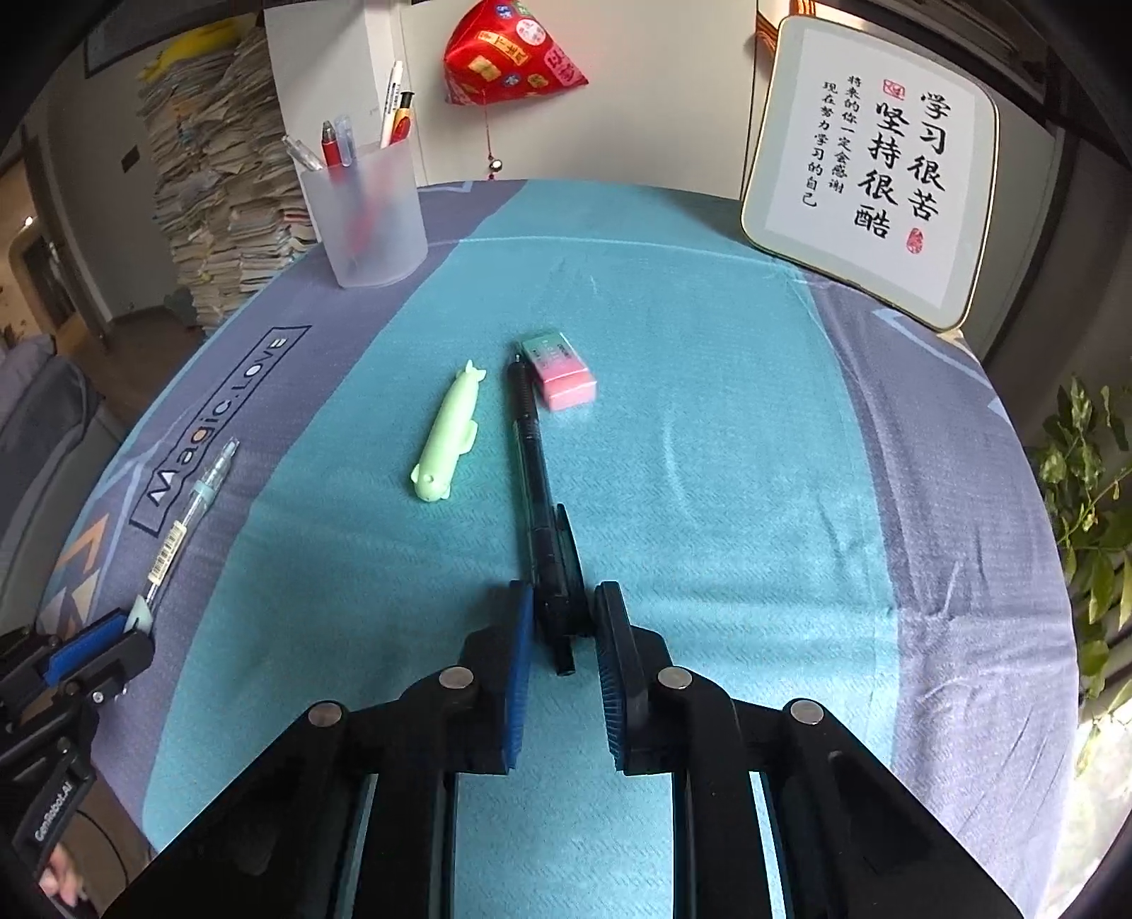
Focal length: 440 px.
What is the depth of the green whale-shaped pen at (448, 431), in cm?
16.6
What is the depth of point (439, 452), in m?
0.152
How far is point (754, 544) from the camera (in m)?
0.136
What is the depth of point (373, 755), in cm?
6.2
